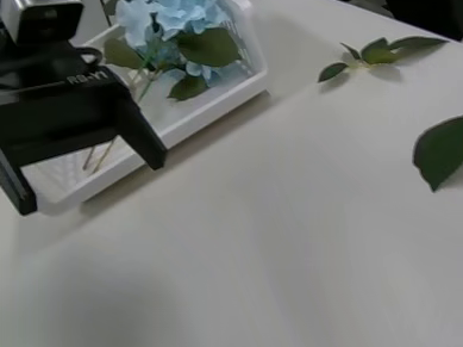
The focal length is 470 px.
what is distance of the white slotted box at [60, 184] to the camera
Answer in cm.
64.9 centimeters from the camera.

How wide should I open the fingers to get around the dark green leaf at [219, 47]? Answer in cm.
Around 4.8 centimeters, I'd say.

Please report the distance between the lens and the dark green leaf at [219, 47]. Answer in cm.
Close to 63.9 centimeters.

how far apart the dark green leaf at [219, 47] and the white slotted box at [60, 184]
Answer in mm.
I'd say 292 millimeters.

